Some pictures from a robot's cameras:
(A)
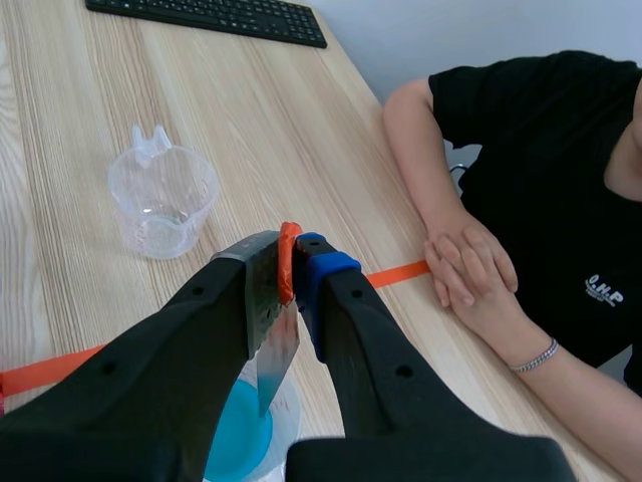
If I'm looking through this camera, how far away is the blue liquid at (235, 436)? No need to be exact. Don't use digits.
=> thirteen inches
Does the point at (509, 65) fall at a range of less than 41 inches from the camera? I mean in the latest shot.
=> yes
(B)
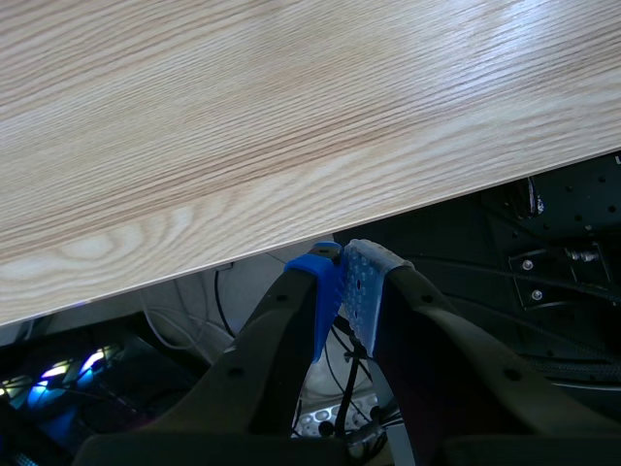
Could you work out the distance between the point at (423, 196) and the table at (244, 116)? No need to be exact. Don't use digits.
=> four inches
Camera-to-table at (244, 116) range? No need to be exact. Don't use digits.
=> eight inches
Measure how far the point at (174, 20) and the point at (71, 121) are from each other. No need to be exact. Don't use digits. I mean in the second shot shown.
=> three inches
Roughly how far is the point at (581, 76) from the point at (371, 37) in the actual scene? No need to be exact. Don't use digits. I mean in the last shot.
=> four inches
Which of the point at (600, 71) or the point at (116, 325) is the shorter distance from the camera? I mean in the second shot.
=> the point at (600, 71)
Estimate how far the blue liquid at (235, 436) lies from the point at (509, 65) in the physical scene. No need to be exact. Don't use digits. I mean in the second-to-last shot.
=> twenty-four inches
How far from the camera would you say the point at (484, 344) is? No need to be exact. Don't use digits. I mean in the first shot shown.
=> twenty inches
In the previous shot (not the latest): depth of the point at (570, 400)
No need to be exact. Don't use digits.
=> eighteen inches
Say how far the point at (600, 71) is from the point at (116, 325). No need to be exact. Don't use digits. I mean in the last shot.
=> forty inches
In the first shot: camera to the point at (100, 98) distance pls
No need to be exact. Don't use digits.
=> nineteen inches
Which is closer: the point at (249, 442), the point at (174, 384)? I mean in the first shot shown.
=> the point at (174, 384)
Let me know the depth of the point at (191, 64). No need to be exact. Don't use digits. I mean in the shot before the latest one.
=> twenty-three inches
